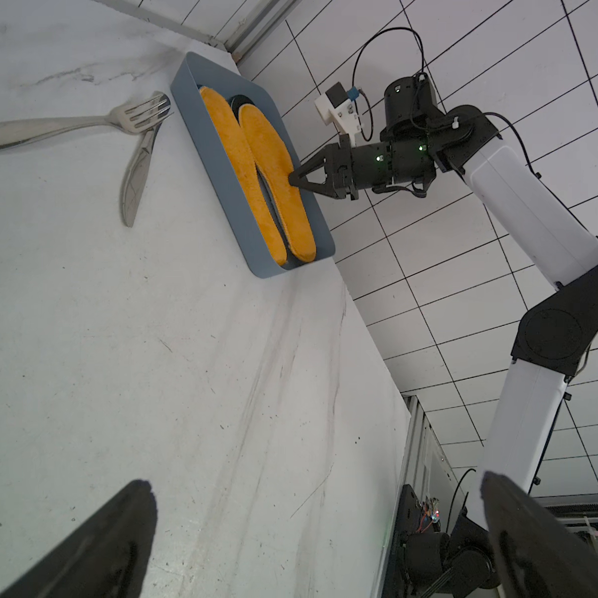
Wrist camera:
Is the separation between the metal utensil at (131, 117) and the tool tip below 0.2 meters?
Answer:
No
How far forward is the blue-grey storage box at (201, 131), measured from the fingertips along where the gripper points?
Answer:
14.7 inches
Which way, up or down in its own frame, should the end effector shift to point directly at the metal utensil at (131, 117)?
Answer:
Up
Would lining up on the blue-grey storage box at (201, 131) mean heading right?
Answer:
No
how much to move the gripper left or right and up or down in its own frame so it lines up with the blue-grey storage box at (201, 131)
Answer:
Left by 4.9 inches / up by 3.0 inches
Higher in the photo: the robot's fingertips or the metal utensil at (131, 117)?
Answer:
The metal utensil at (131, 117)
